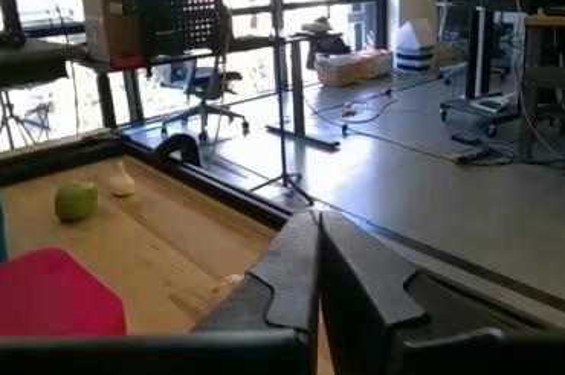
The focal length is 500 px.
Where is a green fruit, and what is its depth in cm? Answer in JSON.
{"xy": [77, 197], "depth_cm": 56.4}
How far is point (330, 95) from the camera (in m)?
4.536
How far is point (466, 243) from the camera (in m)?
2.112
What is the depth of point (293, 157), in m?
3.253
